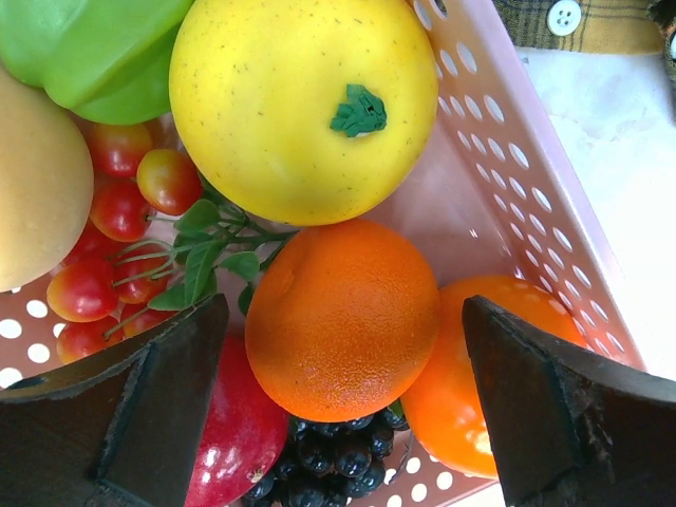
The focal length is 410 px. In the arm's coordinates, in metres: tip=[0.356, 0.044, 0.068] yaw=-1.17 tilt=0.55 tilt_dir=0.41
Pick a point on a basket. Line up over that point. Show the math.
Basket: at (472, 179)
Spot straight below the gripper: (346, 307)
Gap right in the image ≈ 0.054 m
Gap up in the image ≈ 0.039 m
Image right, in the arm's axes = (cos(yaw), sin(yaw)) = (cos(-1.17), sin(-1.17)) = (0.390, -0.921)
Image up, in the arm's axes = (-sin(yaw), cos(yaw)) = (0.921, 0.390)
Move = gap right × image right + gap up × image up = 0.054 × (0.390, -0.921) + 0.039 × (0.921, 0.390) = (0.057, -0.035) m
Goal = tip + move = (0.356, 0.044) + (0.057, -0.035) = (0.413, 0.009) m
Length of the move = √(0.057² + (-0.035)²) = 0.067 m
Lined up to begin with (within 0.02 m)? 0.067 ≥ 0.02, so no
